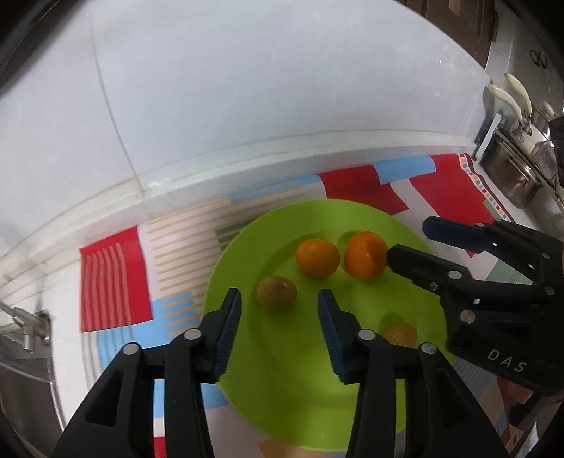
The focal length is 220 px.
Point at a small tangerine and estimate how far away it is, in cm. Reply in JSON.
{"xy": [317, 258], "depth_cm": 16.2}
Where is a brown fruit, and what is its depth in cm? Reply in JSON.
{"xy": [276, 294], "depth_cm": 14.5}
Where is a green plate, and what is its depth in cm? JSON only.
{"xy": [303, 395], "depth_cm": 12.0}
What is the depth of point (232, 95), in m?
0.150
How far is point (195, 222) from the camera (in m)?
0.198
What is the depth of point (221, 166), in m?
0.199
